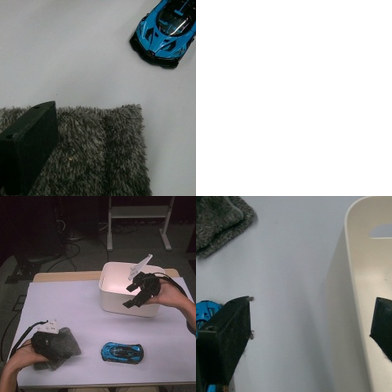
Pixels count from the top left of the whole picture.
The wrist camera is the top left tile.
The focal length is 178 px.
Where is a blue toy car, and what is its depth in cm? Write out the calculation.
Position in the image: (171, 28)
Endpoints: (151, 10), (194, 37)
Size in pixels = √((194 − 151)² + (37 − 10)²) = 51 px
True size ≈ 6.4 cm
Depth = focal length × true size / size in pixels = 178 × 6.4 / 51 = 22.3 cm
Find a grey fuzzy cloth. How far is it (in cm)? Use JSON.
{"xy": [105, 147], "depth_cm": 14.6}
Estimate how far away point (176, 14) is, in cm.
22.5
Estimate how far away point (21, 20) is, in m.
0.22
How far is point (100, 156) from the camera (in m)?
0.14
